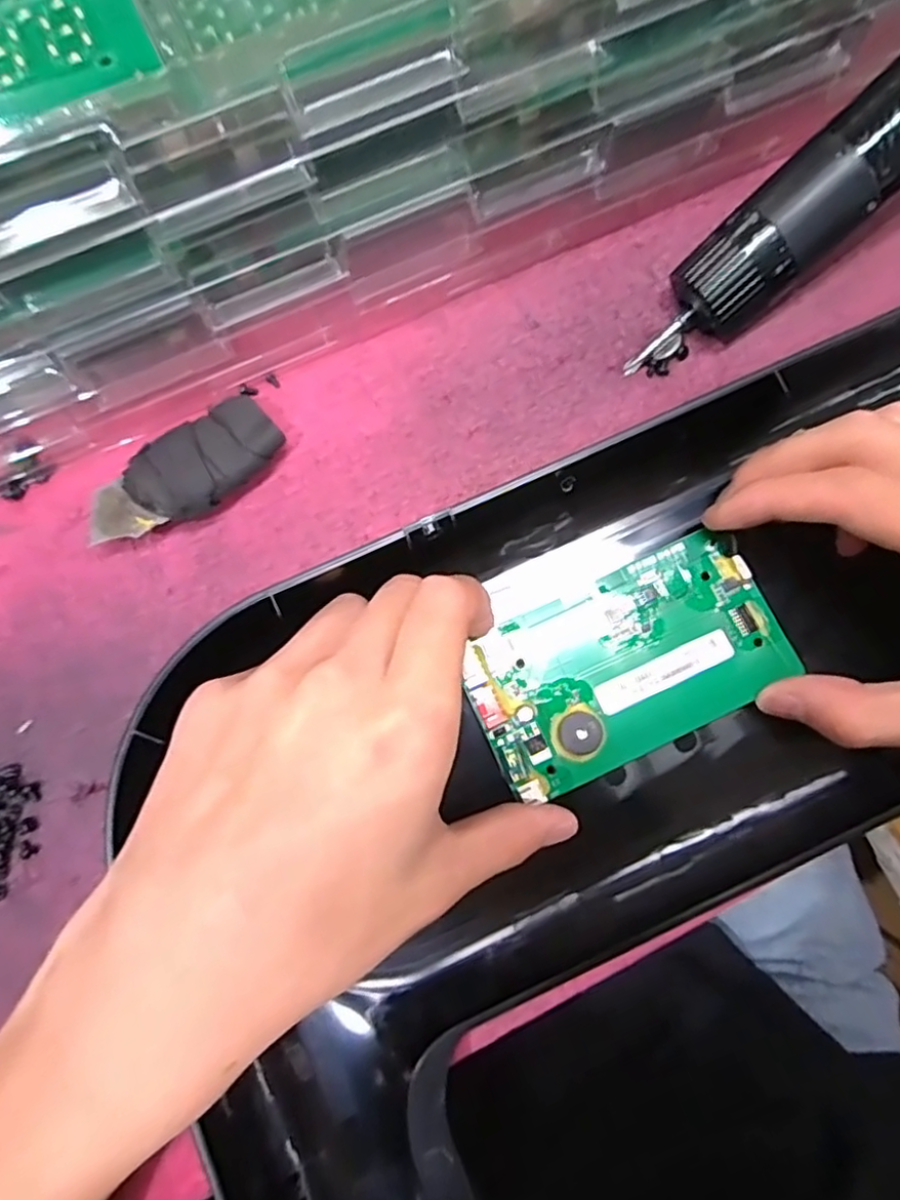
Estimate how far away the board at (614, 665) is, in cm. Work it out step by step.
Opposite edges: (476, 716), (754, 578)
Physical size ≈ 10.5 cm
Size in pixels = √((754 − 476)² + (716 − 578)²) = 310 px
Focal length ≈ 680 px
Depth = focal length × physical size / size in pixels = 680 × 10.5 / 310 = 23.0 cm
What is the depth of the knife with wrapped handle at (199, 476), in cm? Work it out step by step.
Opposite edges: (90, 538), (274, 421)
Physical size ≈ 7.9 cm
Size in pixels = √((274 − 90)² + (538 − 421)²) = 218 px
Depth = focal length × physical size / size in pixels = 680 × 7.9 / 218 = 24.6 cm
